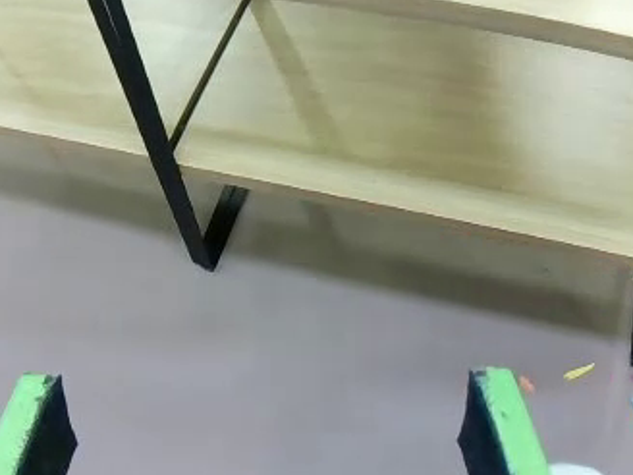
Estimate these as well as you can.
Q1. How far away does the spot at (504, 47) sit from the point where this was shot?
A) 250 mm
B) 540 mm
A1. B

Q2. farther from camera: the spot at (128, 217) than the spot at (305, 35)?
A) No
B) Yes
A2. B

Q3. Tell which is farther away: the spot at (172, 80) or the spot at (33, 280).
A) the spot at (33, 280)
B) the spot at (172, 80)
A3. A

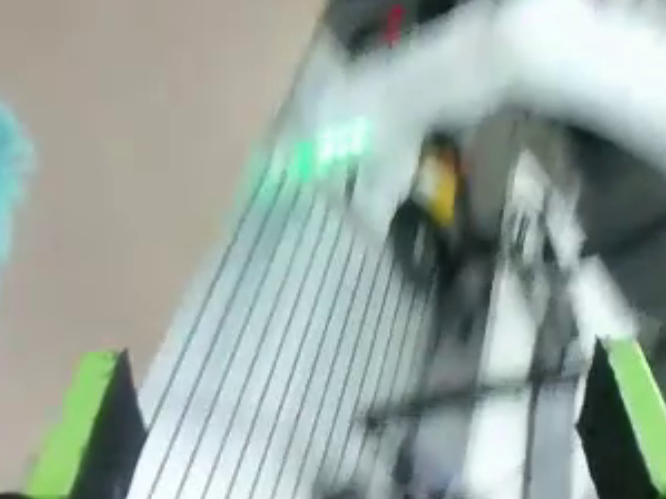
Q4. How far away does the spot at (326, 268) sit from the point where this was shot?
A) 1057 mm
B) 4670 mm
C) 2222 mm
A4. A

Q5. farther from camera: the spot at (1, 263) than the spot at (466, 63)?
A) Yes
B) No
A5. B

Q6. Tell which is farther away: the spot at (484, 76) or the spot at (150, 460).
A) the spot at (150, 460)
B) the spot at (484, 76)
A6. B

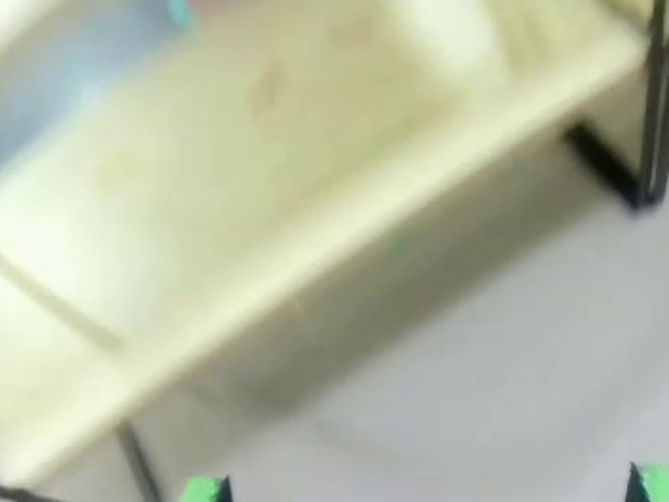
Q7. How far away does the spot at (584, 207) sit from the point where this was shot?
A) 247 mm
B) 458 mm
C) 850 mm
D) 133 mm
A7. B

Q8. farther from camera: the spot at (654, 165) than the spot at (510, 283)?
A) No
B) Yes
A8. A

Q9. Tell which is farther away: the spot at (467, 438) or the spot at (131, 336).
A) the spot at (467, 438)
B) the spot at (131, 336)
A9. A

